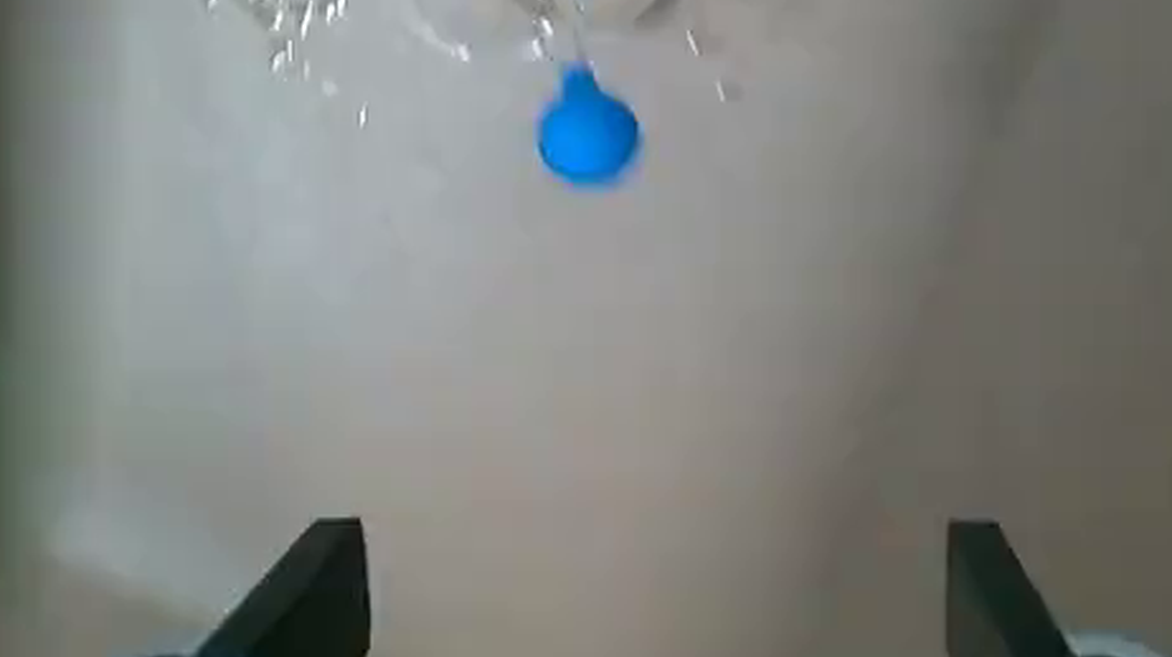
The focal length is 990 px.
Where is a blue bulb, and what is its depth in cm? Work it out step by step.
Position in the image: (589, 130)
Endpoints: (545, 109), (636, 154)
Size in the image = √((636 − 545)² + (154 − 109)²) = 102 px
Real size ≈ 3.4 cm
Depth = focal length × real size ÷ size in the image = 990 × 3.4 ÷ 102 = 33.0 cm
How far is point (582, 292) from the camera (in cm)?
56.4
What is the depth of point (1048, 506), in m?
0.525
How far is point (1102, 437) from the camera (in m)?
0.511
